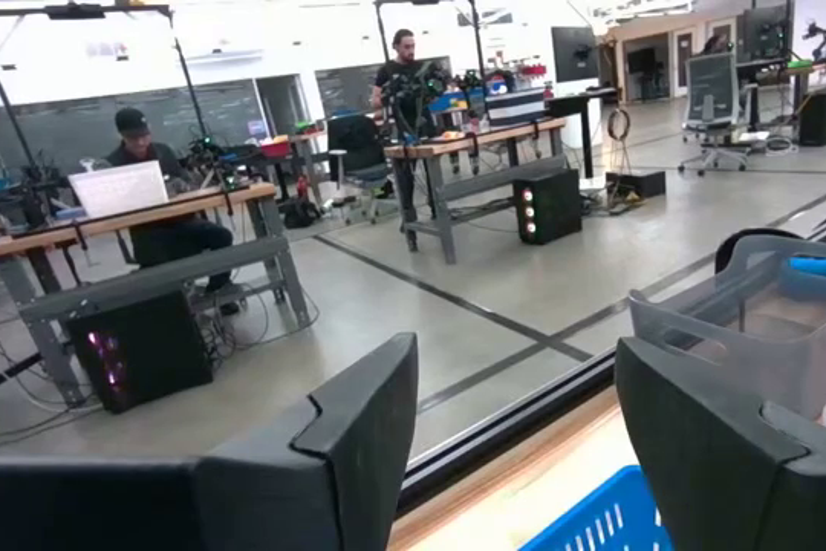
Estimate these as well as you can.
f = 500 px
How far must I push the gripper forward so the fingertips line up with the small blue basket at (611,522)?
A. 9 cm
B. 19 cm
A. 9 cm
For the fingers to point straight at the small blue basket, how much horizontal and vertical travel is needed?
A. right: 6 cm; down: 14 cm
B. left: 6 cm; up: 14 cm
C. left: 6 cm; down: 14 cm
D. right: 6 cm; up: 14 cm
A. right: 6 cm; down: 14 cm
